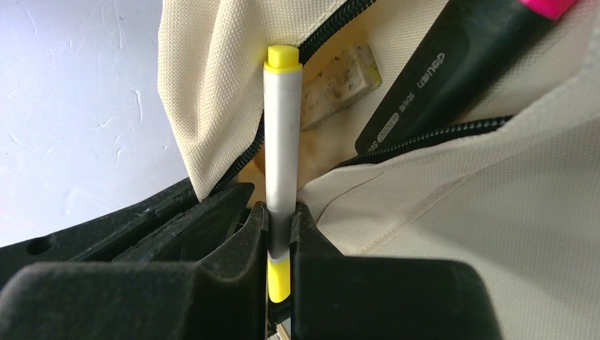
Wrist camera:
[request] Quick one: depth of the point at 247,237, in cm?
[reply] 9.6 centimetres, roughly.
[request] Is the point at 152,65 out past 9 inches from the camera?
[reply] Yes
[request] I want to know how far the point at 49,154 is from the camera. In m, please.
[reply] I'd say 0.532 metres.
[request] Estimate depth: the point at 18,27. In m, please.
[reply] Around 0.448 metres.
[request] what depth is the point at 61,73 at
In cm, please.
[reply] I'd estimate 49.4 centimetres.
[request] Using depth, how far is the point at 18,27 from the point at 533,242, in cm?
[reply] Estimated: 64.9 centimetres.
